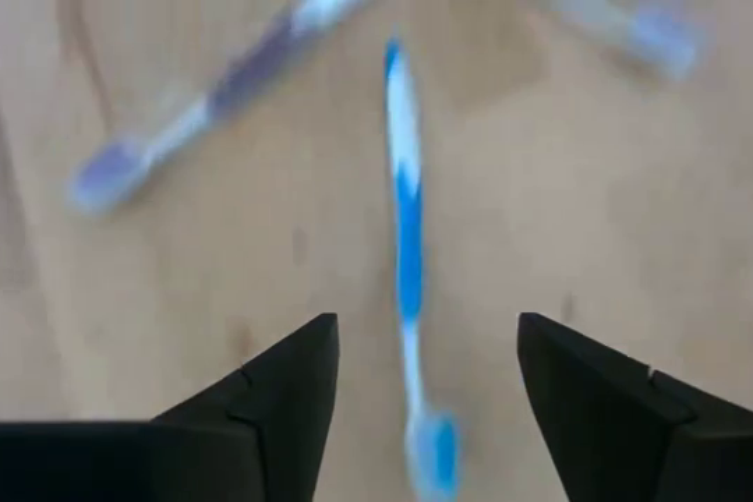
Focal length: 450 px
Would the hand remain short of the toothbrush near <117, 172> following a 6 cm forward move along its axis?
Yes.
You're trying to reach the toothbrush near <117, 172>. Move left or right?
From what I can see, left.
